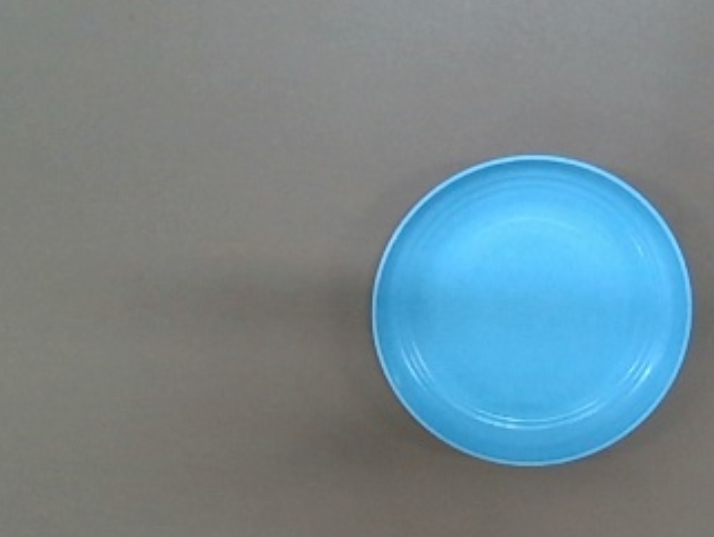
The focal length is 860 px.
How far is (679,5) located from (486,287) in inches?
8.00

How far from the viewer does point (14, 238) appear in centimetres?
57.7

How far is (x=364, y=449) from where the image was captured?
575mm

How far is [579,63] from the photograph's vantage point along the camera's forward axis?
510 millimetres

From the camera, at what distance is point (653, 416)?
54.4 centimetres

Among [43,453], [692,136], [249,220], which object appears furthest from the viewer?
[43,453]

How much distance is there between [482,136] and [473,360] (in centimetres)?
14.1

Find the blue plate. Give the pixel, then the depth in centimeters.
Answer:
(535, 309), 53.6 centimeters

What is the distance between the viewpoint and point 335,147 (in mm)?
539

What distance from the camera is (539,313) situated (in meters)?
0.536

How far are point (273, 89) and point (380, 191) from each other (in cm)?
8.7

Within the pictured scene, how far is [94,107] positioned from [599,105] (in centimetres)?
30.6

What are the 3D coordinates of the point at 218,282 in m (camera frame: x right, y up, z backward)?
(-0.086, -0.010, -0.566)

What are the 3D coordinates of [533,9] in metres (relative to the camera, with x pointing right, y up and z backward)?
(0.105, 0.152, -0.508)

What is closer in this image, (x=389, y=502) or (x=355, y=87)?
(x=355, y=87)

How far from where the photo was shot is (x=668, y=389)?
515 mm

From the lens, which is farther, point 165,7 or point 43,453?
point 43,453

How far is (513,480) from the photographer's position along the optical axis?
0.566m
